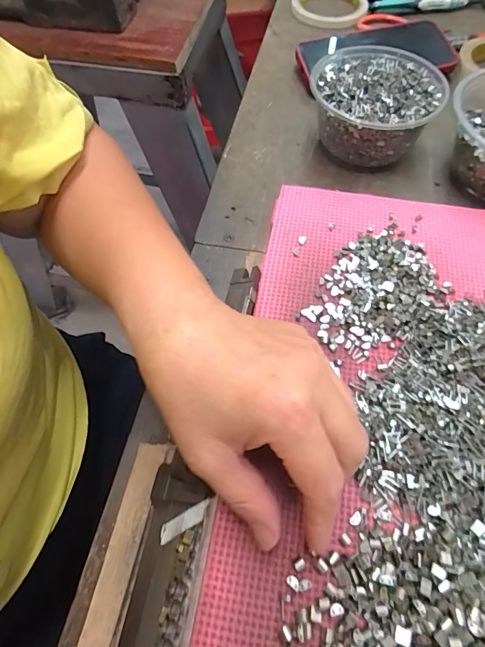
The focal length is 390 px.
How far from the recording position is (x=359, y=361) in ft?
0.826

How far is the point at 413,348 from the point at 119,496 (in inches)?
7.91

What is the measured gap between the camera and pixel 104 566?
22.1cm

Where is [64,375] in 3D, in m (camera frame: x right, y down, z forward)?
(-0.148, 0.043, 0.343)

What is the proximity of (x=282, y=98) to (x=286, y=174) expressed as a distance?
11.5 centimetres

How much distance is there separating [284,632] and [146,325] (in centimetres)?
15.9

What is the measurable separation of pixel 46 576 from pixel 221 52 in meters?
0.832

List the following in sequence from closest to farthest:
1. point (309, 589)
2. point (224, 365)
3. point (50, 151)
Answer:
point (224, 365) < point (309, 589) < point (50, 151)

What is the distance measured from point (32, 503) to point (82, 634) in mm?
110

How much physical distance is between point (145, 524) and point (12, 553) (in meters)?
0.116

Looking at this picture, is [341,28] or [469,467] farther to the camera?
[341,28]

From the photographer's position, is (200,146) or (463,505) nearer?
(463,505)

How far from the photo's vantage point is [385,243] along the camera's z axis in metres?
0.286

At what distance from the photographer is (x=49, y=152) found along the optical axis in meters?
0.244

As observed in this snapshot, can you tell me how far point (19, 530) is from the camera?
0.279m

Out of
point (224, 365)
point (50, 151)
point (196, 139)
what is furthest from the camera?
point (196, 139)

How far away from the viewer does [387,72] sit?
0.318 m

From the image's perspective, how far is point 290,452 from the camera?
16.2 cm

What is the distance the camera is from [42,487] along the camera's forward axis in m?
0.299

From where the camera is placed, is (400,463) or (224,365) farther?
(400,463)

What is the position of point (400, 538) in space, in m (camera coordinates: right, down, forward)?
(0.082, 0.111, 0.202)

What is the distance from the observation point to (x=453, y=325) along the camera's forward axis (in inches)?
9.60

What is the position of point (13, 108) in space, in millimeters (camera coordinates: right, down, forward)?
(-127, -120, 224)
